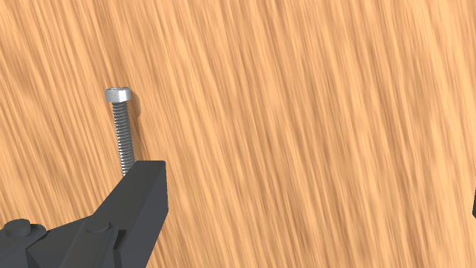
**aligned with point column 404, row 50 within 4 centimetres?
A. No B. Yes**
A

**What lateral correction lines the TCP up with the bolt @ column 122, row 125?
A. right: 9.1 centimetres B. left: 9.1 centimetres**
B

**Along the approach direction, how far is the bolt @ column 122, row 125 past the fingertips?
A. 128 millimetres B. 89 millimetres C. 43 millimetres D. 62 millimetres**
A

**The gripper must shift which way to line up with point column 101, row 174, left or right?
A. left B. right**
A

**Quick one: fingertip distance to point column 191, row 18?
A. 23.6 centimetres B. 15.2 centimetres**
B

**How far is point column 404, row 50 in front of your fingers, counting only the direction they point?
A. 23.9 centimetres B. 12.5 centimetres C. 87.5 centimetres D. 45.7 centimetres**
B

